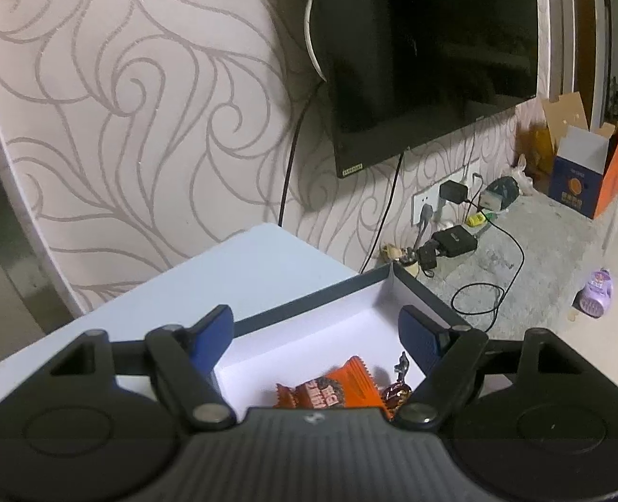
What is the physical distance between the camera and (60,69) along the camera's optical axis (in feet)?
0.996

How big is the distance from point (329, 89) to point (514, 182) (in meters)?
0.902

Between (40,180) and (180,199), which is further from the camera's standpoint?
(180,199)

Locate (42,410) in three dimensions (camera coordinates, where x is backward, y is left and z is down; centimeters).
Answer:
(-5.1, 5.5, 3.4)

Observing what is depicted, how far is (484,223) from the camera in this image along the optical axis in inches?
38.83

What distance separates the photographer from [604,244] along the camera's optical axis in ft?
3.663

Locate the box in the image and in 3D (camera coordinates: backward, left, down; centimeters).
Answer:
(311,302), at (-27.2, -0.2, 4.0)

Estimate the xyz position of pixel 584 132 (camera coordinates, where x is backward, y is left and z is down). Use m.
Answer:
(-0.839, -0.898, -0.368)

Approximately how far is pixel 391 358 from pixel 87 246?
1.365ft

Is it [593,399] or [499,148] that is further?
[499,148]

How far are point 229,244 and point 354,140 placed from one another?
25.7cm

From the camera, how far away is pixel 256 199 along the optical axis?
56.5 centimetres

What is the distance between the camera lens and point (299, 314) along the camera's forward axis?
27.2cm

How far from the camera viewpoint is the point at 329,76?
454 millimetres

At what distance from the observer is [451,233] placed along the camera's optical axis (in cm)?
93.6

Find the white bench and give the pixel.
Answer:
(263, 256)

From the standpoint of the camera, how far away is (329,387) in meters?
0.215

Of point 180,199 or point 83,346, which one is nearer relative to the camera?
point 83,346

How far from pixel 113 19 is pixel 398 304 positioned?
458 millimetres
